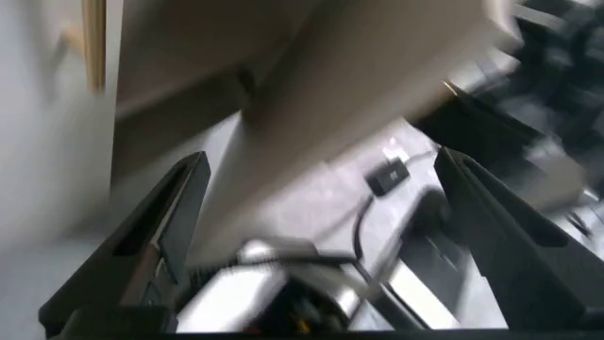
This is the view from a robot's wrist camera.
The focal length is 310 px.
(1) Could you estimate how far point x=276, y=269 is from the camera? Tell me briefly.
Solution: I'd estimate 63.6 cm.
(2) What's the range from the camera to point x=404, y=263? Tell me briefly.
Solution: About 47.7 cm from the camera.
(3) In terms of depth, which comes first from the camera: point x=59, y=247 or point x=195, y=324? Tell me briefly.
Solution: Point x=195, y=324 is the nearer one.
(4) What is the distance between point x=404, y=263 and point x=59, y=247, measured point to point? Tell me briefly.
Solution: About 68.1 cm.
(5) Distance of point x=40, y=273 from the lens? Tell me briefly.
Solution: 60.2 cm.
